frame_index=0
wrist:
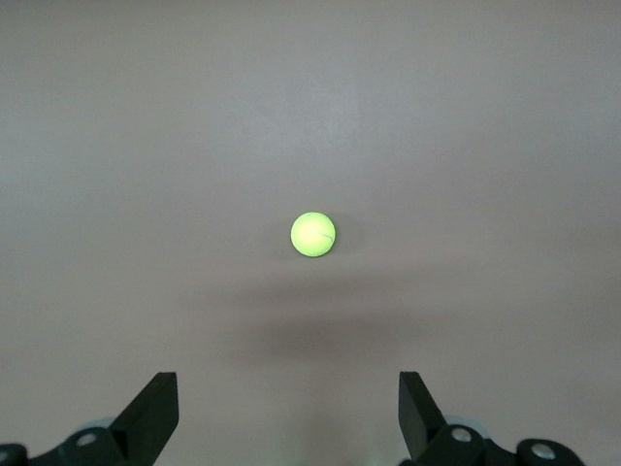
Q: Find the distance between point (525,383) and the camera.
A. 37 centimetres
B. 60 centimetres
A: B
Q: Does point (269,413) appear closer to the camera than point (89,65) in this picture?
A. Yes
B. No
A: B
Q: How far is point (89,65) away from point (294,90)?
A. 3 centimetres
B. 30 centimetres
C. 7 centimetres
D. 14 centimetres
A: B
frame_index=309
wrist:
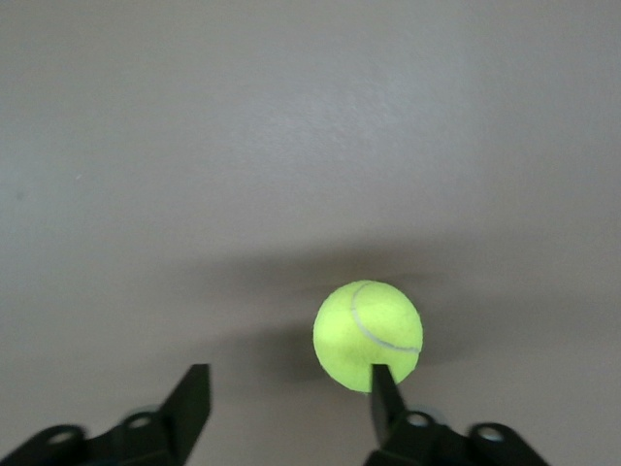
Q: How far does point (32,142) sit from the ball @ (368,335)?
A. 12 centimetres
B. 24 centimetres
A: B
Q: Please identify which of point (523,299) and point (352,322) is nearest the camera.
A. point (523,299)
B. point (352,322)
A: B
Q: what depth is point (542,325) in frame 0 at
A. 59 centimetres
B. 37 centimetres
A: A
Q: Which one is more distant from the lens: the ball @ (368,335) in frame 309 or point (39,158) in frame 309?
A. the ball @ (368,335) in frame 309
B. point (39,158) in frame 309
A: B
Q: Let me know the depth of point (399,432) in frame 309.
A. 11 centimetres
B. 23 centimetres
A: A
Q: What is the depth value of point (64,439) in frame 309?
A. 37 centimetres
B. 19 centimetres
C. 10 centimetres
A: C
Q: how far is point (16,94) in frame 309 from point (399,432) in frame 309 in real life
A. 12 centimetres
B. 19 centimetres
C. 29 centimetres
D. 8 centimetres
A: C
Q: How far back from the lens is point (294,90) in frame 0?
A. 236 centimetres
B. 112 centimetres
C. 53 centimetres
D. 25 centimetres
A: C
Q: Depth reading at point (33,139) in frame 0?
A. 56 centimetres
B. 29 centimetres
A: A
